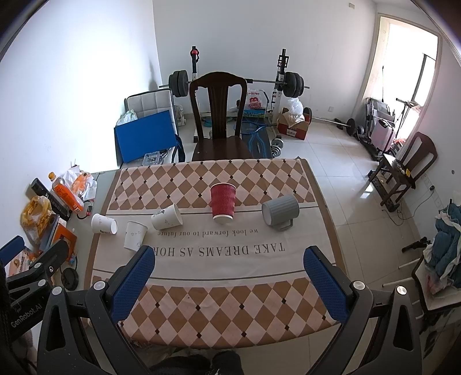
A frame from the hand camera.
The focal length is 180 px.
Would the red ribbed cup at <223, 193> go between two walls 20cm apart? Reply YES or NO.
YES
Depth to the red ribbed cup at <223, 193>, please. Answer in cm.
Looks like 57.1cm.
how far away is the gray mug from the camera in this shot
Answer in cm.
It's about 53.6cm away.
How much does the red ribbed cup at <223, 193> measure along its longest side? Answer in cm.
Probably 13.2cm.
